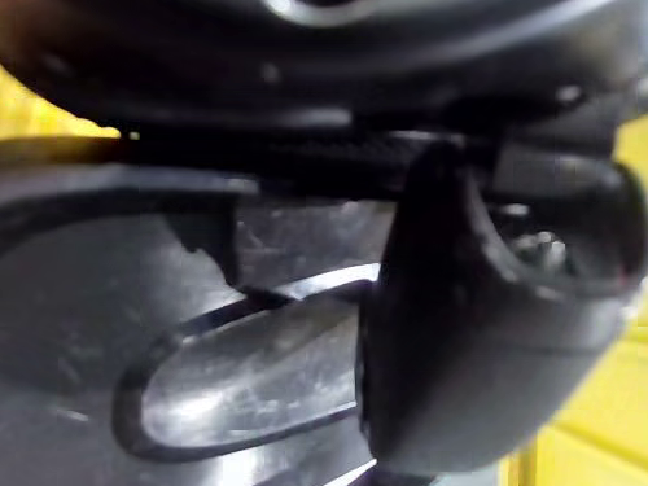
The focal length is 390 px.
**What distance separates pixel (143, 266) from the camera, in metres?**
That's 0.074m.

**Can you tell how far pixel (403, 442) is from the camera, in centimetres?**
7.2cm or so.

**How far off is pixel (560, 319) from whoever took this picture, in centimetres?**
Pixel (560, 319) sits about 4.8cm away.

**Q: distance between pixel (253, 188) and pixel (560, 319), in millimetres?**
Roughly 50mm in a straight line.

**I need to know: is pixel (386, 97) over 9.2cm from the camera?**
No

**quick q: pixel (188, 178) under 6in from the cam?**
Yes

